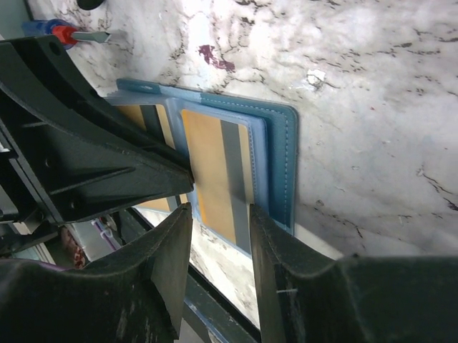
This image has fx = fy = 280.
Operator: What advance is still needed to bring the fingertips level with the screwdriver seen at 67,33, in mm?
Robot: 141 millimeters
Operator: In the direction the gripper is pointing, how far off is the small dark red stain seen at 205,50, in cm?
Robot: 6 centimeters
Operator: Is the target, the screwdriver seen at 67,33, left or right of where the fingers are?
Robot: left
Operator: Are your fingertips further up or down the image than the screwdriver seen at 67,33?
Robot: down
